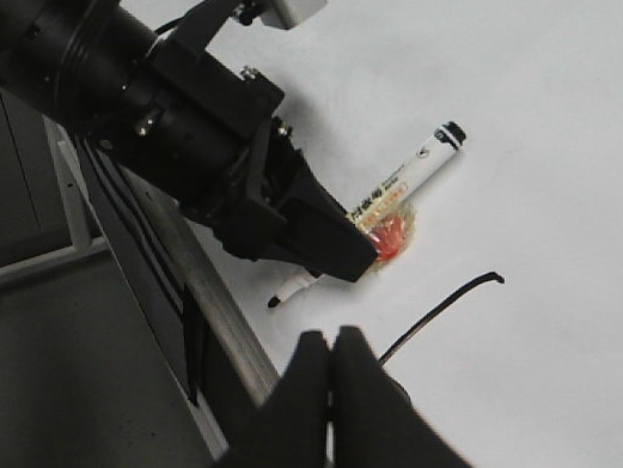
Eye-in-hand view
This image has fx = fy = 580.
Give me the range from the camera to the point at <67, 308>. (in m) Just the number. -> 1.54
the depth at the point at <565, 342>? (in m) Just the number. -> 0.25
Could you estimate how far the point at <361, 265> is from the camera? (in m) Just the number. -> 0.29
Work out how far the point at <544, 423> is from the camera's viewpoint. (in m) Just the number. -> 0.25
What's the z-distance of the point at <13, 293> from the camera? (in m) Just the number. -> 1.56
